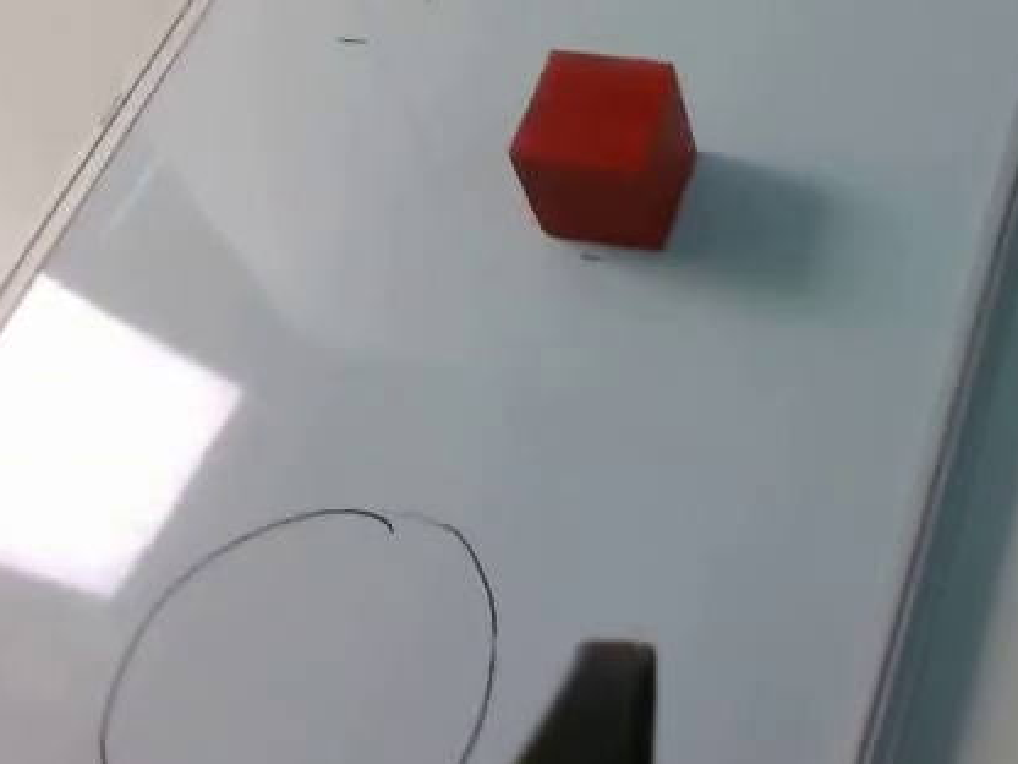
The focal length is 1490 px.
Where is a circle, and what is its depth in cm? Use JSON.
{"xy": [302, 684], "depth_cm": 48.9}
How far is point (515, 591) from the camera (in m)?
0.491
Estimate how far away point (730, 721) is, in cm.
45.5
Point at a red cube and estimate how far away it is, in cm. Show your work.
Position in the image: (603, 150)
Edges: (593, 244), (613, 57)
Span in the image = √((613 − 593)² + (244 − 57)²) = 188 px
Actual span ≈ 7.0 cm
Distance from the camera = focal length × actual span ÷ span in the image = 1490 × 7.0 ÷ 188 = 55.5 cm
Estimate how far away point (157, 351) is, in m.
0.572
